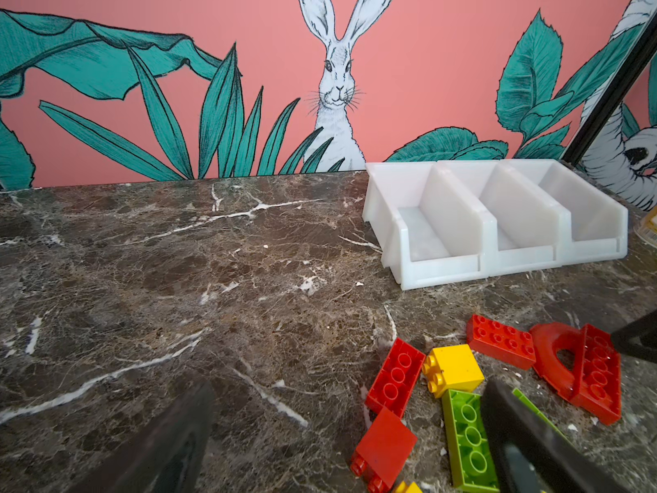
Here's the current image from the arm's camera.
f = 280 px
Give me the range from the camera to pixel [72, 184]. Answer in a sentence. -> Its depth is about 467 mm.
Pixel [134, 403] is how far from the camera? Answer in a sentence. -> Its depth is about 248 mm.
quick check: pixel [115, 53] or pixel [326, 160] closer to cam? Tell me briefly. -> Looks like pixel [115, 53].
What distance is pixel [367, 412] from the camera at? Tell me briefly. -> Roughly 253 mm.
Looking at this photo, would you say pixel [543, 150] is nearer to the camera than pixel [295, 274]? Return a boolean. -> False
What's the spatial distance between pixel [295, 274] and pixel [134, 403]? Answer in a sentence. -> It comes to 186 mm.
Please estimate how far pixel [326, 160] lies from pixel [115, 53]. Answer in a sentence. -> My estimate is 338 mm.
